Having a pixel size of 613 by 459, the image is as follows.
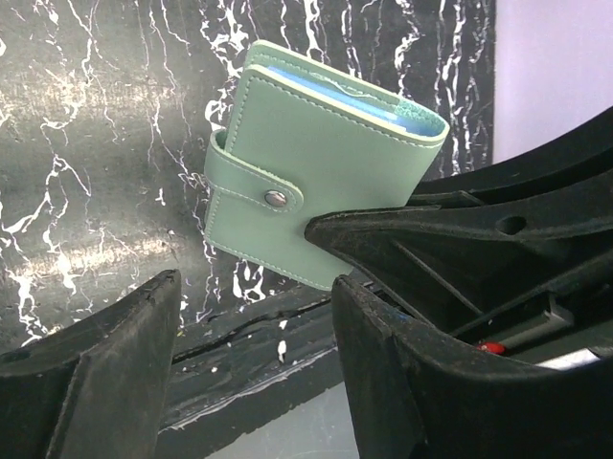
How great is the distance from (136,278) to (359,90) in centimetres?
29.2

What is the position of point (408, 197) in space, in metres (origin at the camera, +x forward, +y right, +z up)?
(0.171, 0.040, 0.013)

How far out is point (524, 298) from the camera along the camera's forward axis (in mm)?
163

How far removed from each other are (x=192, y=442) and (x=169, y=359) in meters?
0.35

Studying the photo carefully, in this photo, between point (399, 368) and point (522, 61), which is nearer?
point (399, 368)

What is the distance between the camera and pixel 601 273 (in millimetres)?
147

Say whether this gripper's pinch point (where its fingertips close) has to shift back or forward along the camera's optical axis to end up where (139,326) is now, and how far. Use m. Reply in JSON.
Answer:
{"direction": "back", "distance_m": 0.049}

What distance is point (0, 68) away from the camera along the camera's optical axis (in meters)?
0.28

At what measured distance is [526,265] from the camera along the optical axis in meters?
0.17

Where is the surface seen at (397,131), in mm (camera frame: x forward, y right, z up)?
(144, 30, 33)

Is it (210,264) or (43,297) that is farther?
(210,264)

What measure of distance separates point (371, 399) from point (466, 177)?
11.1cm

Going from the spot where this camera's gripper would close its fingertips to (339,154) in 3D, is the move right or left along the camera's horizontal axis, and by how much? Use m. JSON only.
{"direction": "right", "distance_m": 0.031}

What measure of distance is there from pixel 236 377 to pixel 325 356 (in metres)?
0.13

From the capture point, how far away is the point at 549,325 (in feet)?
0.53

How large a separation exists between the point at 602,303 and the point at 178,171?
12.83 inches

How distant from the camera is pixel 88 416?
69 mm

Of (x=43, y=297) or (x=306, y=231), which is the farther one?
(x=43, y=297)

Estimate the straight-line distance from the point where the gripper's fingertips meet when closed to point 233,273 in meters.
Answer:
0.29

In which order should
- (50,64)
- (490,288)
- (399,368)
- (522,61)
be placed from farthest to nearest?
(522,61), (50,64), (490,288), (399,368)

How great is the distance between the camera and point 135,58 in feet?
1.11

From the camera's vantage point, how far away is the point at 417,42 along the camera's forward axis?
57.9cm

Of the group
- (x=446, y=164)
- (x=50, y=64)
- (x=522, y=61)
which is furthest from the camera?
(x=522, y=61)

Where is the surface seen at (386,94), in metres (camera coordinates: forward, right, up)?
(0.151, 0.028, 0.048)

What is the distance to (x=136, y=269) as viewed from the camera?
0.36m

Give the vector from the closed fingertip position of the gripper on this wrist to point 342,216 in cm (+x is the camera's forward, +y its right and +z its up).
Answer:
(3.2, 3.4, 2.5)

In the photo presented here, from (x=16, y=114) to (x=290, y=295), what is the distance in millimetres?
328
